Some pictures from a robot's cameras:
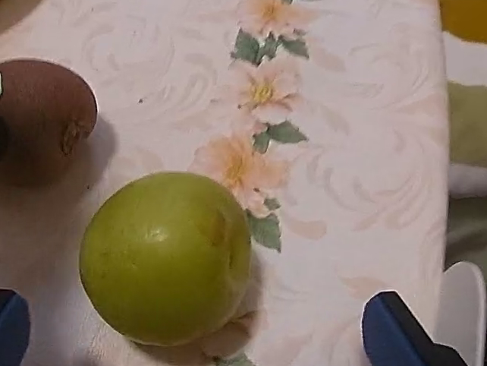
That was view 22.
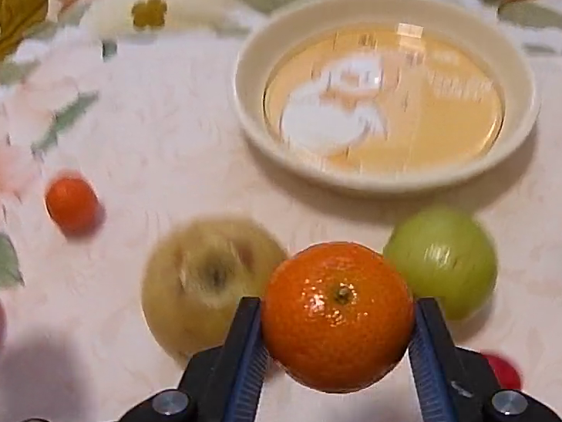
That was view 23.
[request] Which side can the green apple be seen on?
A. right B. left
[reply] A
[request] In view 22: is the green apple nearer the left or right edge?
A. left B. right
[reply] A
